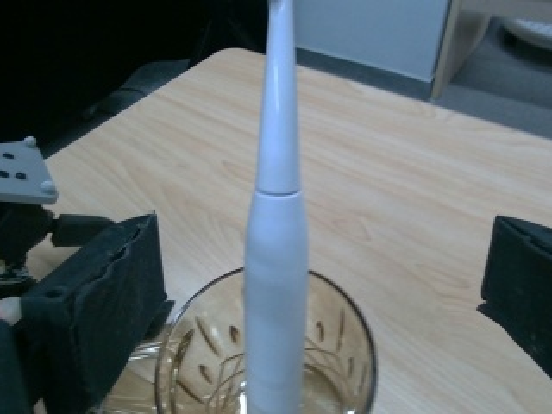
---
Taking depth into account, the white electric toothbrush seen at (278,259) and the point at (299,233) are 1 centimetre apart.
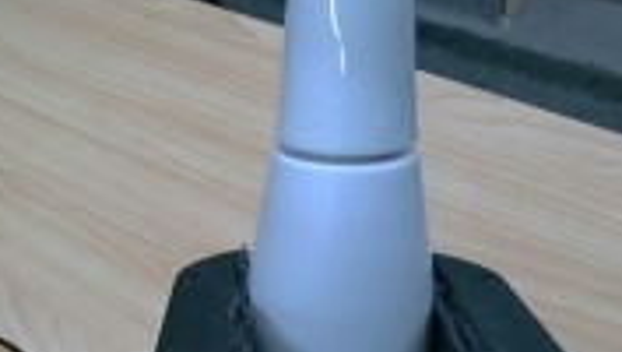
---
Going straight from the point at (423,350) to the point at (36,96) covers 41 centimetres.
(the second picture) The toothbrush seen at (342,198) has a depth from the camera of 8 centimetres.
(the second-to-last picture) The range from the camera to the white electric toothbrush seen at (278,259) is 13 centimetres.
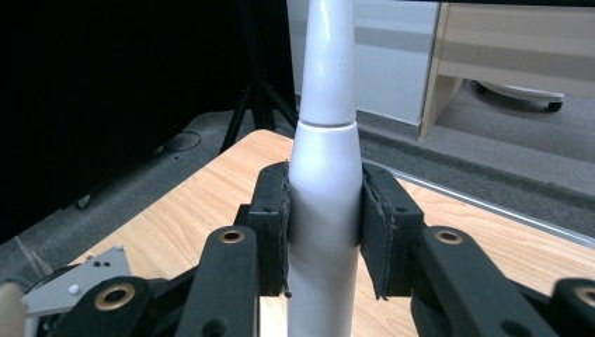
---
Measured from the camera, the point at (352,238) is 9 centimetres away.
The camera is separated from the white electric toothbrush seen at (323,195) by 9 centimetres.
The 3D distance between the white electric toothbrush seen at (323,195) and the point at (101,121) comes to 138 centimetres.
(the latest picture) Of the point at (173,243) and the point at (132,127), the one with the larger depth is the point at (132,127).
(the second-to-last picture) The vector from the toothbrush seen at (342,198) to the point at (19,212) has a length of 34 centimetres.
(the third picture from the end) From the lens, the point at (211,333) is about 17 centimetres away.
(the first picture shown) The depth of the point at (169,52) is 155 centimetres.
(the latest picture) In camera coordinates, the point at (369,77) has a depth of 140 centimetres.
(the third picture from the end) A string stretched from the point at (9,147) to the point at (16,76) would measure 121 centimetres.
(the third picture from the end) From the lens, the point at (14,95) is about 116 centimetres away.
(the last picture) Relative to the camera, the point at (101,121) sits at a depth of 121 centimetres.
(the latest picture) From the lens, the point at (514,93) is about 145 centimetres away.
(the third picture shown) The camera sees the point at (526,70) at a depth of 103 centimetres.
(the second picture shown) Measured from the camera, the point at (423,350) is 9 centimetres away.
